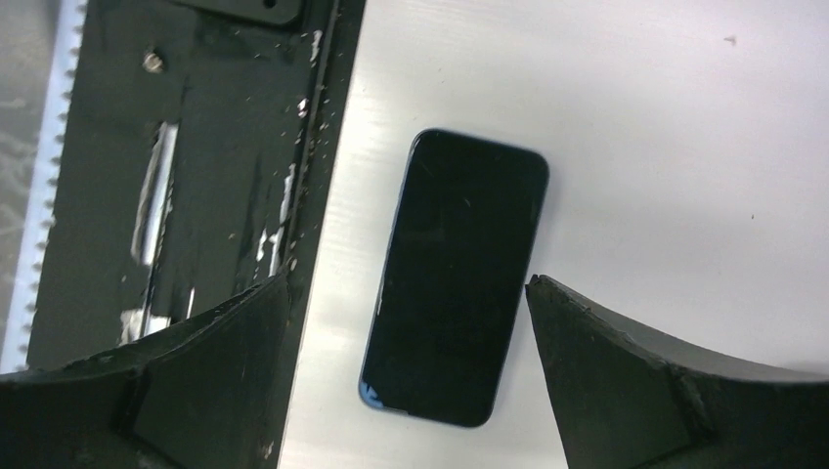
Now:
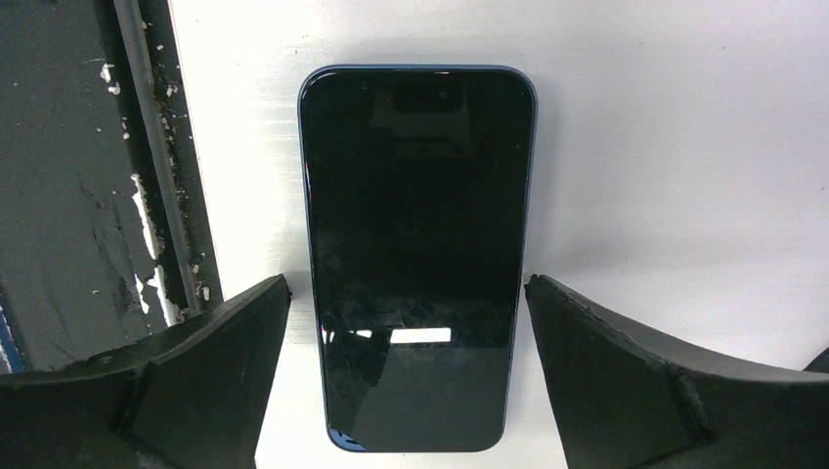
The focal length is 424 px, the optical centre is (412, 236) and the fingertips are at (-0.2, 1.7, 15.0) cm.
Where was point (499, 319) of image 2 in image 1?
[501, 313]
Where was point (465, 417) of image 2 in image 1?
[466, 394]
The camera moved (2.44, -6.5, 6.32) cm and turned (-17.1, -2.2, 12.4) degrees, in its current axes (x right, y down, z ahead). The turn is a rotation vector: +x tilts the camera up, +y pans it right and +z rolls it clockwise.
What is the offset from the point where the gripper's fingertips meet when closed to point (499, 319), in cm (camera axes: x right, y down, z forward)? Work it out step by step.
Match in image 1: (501, 313)
Lens distortion: small
Corrected for the turn = (501, 313) rotated by (17.1, 2.2, -12.4) degrees = (519, 164)
Disparity in y = 164 − 319 = -155 px
Pixels from centre = 164 − 236 = -72 px
Depth = (focal length × move down − pixels from centre × move ahead) / disparity = (424 × (-6.5) − (-72) × 6.32) / (-155) = (-2756 − (-455.04)) / (-155) = -2300.96 / (-155) = 14.8 cm
Right of the camera = (x − centre x) × depth / focal length = (499 − 412) × 14.8 / 424 = 3.0 cm
Down from the camera = (y − centre y) × depth / focal length = (319 − 236) × 14.8 / 424 = 2.9 cm
From the fingertips = (right, down, depth) − fingertips = (3.0, 2.9, 14.8) − (-0.2, 1.7, 15.0) = (3.2, 1.2, -0.2) cm
Would closing now pinch that exact spot? maybe
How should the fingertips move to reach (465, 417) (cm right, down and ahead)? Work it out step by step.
Match in image 1: (466, 394)
Lens distortion: small
Corrected for the turn = (466, 394) rotated by (17.1, 2.2, -12.4) degrees = (497, 246)
Disparity in y = 246 − 417 = -171 px
Pixels from centre = 246 − 236 = 10 px
Depth = (focal length × move down − pixels from centre × move ahead) / disparity = (424 × (-6.5) − 10 × 6.32) / (-171) = (-2756 − 63.2) / (-171) = -2819.2 / (-171) = 16.5 cm
Right of the camera = (x − centre x) × depth / focal length = (465 − 412) × 16.5 / 424 = 2.1 cm
Down from the camera = (y − centre y) × depth / focal length = (417 − 236) × 16.5 / 424 = 7.0 cm
From the fingertips = (right, down, depth) − fingertips = (2.1, 7.0, 16.5) − (-0.2, 1.7, 15.0) = (2.3, 5.3, 1.5) cm
Would closing now pinch that exact spot? no
